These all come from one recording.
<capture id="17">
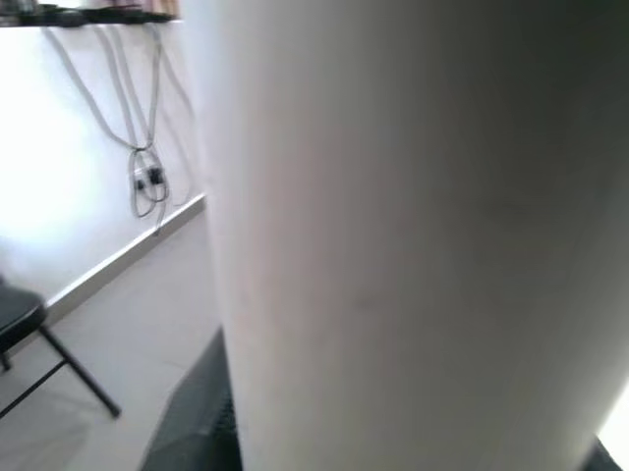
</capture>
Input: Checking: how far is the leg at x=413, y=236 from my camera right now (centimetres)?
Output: The photo places the leg at x=413, y=236 at a depth of 4.8 centimeters.
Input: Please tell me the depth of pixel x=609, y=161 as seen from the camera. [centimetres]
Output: From where the picture was taken, pixel x=609, y=161 is about 4.3 centimeters away.
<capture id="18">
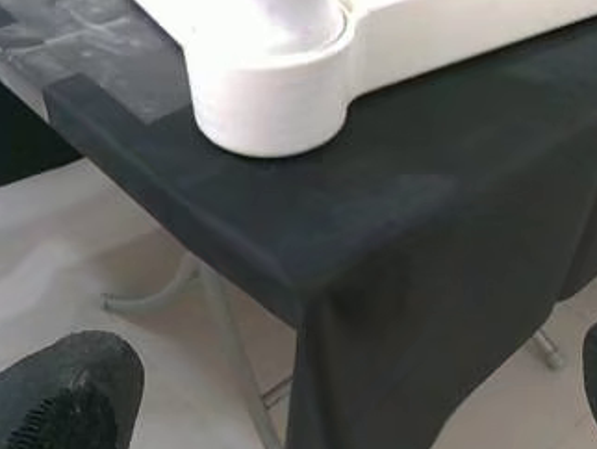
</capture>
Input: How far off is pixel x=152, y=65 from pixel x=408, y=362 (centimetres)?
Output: Pixel x=152, y=65 lies at a distance from pixel x=408, y=362 of about 15.7 centimeters.
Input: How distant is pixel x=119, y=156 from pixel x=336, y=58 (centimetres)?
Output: The distance from pixel x=336, y=58 to pixel x=119, y=156 is 8.5 centimeters.
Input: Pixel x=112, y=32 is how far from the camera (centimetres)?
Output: Measured from the camera, pixel x=112, y=32 is 33.0 centimeters away.
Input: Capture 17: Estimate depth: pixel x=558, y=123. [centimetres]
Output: The photo places pixel x=558, y=123 at a depth of 4.2 centimeters.
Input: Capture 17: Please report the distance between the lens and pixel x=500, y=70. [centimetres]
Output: The photo places pixel x=500, y=70 at a depth of 4.0 centimeters.
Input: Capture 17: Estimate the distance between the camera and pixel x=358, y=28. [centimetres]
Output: Pixel x=358, y=28 is at a depth of 4.2 centimeters.
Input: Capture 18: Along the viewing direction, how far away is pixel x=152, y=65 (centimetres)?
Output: Pixel x=152, y=65 appears at a camera distance of 30.9 centimeters.
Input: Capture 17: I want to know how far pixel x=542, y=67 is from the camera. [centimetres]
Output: The z-distance from the camera to pixel x=542, y=67 is 4.0 centimeters.
